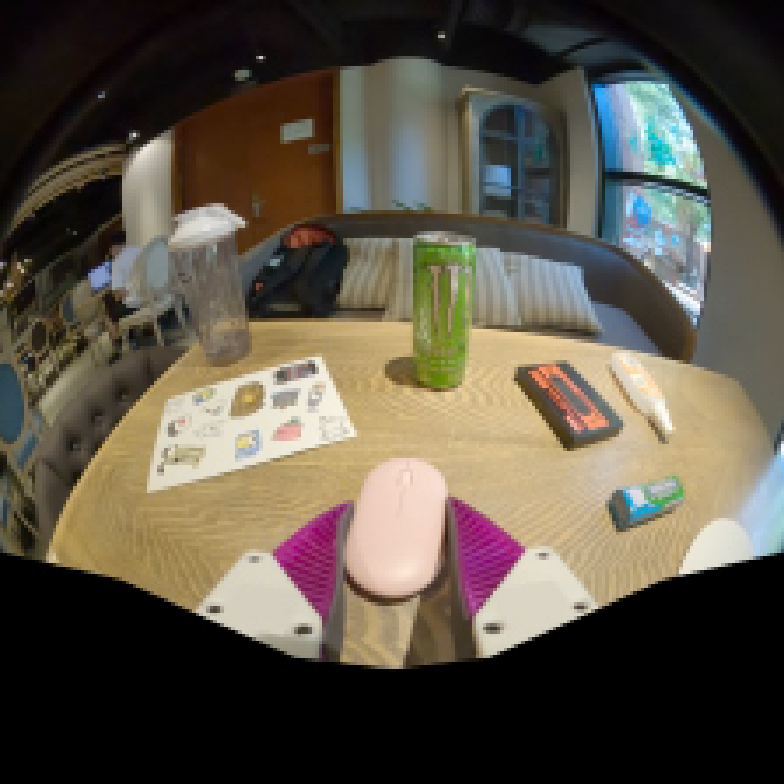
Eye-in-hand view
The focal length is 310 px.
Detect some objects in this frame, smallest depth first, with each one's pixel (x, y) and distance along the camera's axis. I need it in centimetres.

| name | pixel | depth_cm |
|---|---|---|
| green energy drink can | [442, 260] | 23.5 |
| white round object | [204, 225] | 25.7 |
| white glue bottle | [642, 390] | 27.0 |
| black orange box | [561, 397] | 27.3 |
| white sticker sheet | [292, 407] | 29.7 |
| striped pillow | [547, 295] | 92.0 |
| striped pillow | [491, 295] | 94.6 |
| striped pillow | [400, 299] | 99.2 |
| black backpack | [302, 278] | 104.9 |
| striped pillow | [365, 281] | 109.6 |
| white chair | [152, 281] | 176.5 |

